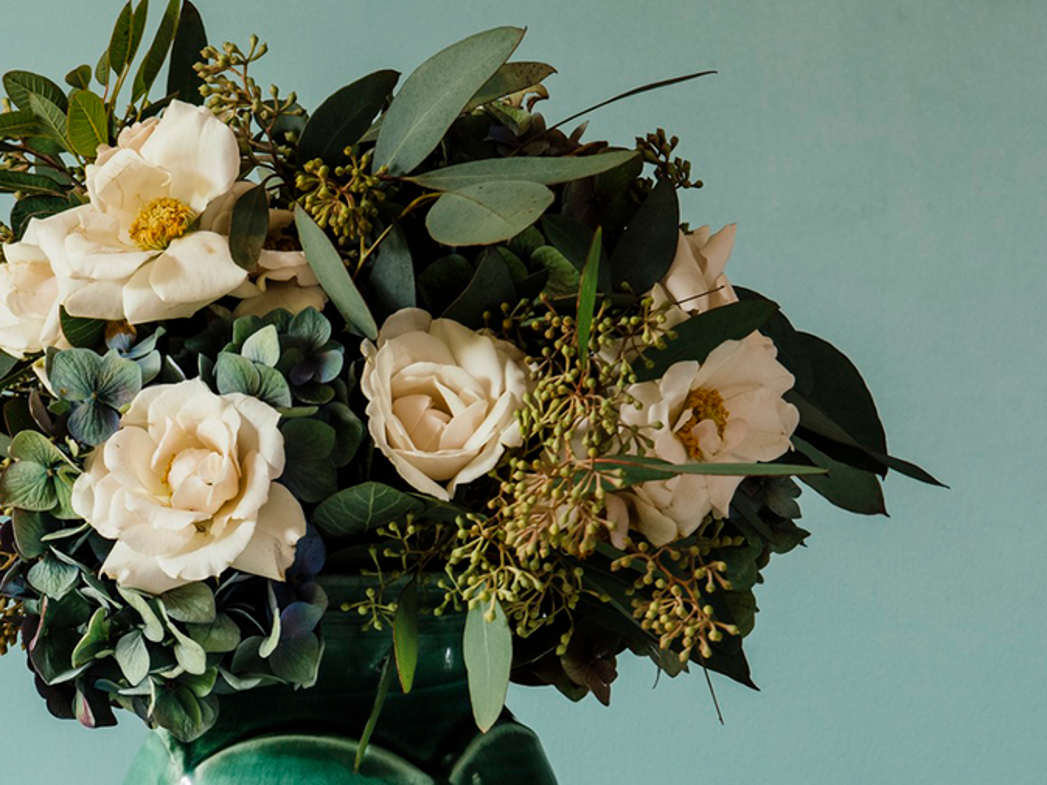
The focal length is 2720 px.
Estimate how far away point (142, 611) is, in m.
1.019
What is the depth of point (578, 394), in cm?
99.0
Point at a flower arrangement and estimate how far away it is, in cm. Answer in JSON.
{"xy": [326, 389], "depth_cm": 101.2}
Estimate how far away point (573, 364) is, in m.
1.008
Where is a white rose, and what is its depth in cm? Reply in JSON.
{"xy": [190, 488], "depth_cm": 98.4}
